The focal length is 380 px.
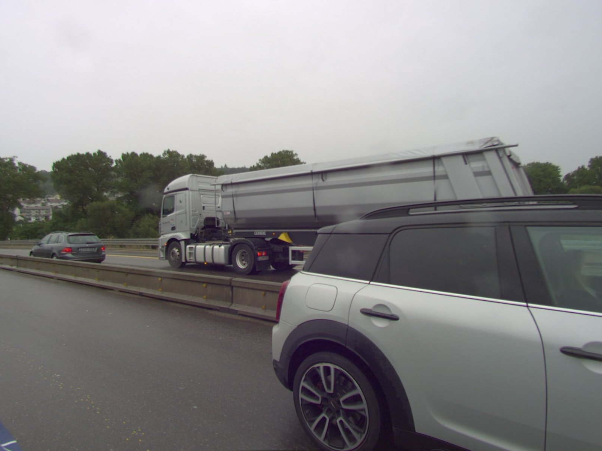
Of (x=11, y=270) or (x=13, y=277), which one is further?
(x=11, y=270)

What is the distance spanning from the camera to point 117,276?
8.88m

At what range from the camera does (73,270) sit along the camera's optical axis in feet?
34.4

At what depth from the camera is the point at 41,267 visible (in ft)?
39.6

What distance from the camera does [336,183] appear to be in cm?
999

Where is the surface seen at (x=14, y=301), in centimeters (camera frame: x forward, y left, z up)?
(765, 613, -160)

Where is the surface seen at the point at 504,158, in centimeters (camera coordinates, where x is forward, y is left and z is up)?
(767, -399, 128)

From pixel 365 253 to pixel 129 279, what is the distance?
24.8 ft

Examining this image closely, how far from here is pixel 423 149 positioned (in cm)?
877

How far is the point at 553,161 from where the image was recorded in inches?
287

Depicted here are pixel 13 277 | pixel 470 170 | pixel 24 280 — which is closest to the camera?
pixel 470 170

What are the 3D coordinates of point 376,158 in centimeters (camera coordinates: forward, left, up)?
(930, -182, 160)

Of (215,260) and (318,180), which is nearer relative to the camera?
(318,180)

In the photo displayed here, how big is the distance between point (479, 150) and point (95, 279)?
9.44m

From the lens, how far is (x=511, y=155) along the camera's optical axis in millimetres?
7670

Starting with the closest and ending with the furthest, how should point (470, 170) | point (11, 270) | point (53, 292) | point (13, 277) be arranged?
point (470, 170) → point (53, 292) → point (13, 277) → point (11, 270)

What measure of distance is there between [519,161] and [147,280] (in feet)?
25.9

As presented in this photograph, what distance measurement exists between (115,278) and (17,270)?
24.1 ft

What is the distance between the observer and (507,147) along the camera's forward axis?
301 inches

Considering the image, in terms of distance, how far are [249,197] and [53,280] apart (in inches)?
256

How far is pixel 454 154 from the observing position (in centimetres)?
825

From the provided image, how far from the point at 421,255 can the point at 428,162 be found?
6939 millimetres

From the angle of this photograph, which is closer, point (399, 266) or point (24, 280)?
point (399, 266)
